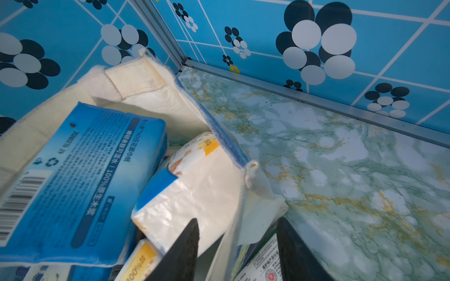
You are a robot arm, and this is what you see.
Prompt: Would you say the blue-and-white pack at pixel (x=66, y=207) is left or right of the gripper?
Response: left

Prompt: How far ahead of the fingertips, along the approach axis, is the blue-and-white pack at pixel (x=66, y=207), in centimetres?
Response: around 2.6 centimetres

